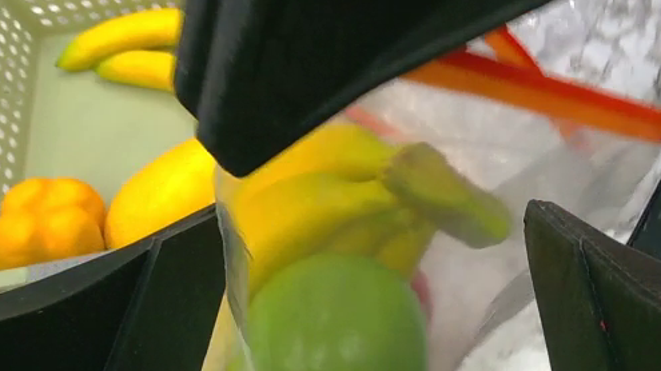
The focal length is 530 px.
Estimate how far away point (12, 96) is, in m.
0.447
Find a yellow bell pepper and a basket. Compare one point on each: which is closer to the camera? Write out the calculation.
Yellow bell pepper: at (50, 220), depth ≈ 34.4 cm
Basket: at (44, 122), depth ≈ 46.8 cm
Comparison: 34.4 < 46.8
Answer: yellow bell pepper
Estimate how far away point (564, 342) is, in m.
0.118
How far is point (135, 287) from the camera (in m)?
0.094
